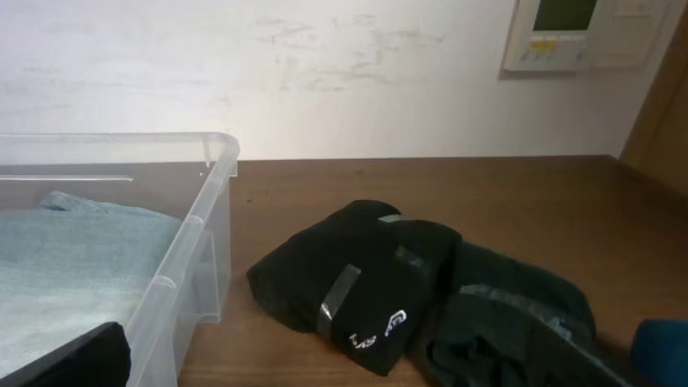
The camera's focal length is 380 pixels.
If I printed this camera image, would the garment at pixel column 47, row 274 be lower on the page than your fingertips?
no
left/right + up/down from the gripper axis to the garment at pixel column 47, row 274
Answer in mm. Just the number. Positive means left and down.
197, 95
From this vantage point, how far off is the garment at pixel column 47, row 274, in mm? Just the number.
283
